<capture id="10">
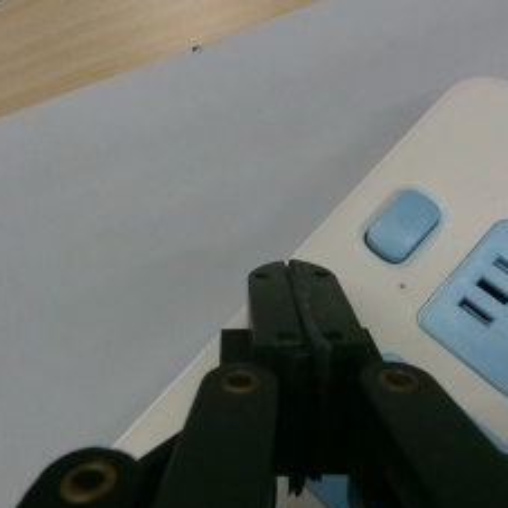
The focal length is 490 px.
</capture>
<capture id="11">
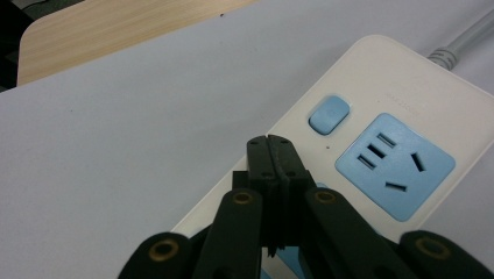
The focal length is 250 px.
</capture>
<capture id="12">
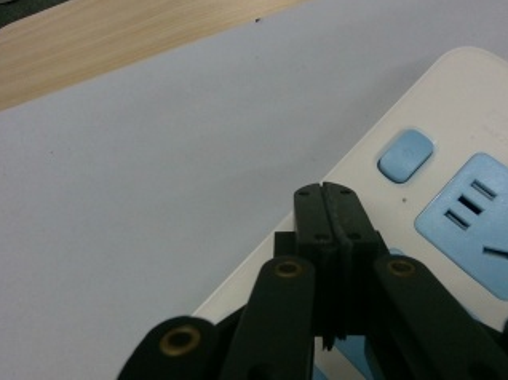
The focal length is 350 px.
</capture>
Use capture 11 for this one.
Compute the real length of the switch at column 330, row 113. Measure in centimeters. 1.8 centimeters
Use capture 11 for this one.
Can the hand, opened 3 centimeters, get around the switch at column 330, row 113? yes
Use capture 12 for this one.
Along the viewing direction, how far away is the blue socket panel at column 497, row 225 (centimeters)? 10.3 centimeters
